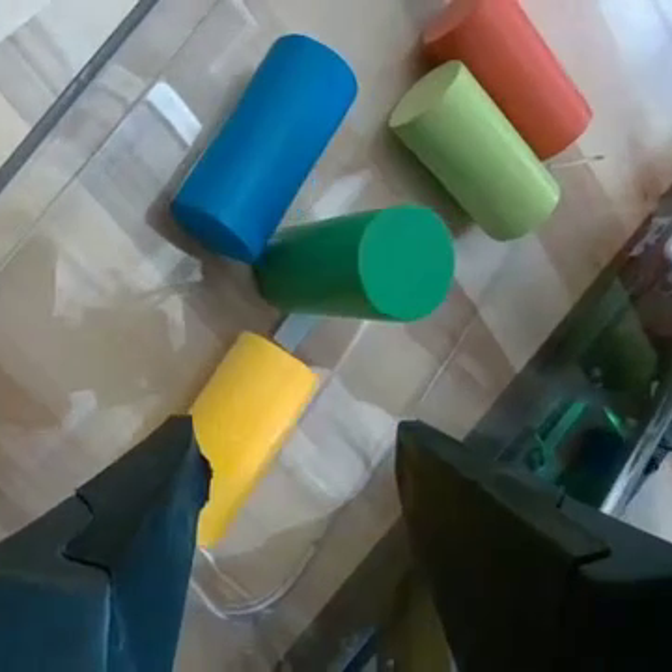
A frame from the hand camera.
**Question:** In the camera's image, would moving the yellow cylinder block seen at column 251, row 402 straight to the left head it toward the green bar seen at column 359, row 264?
A. yes
B. no
**Answer:** B

**Question:** If the image is given a quarter turn counterclockwise, would the green bar seen at column 359, row 264 end up above or below the yellow cylinder block seen at column 251, row 402?
A. above
B. below
**Answer:** A

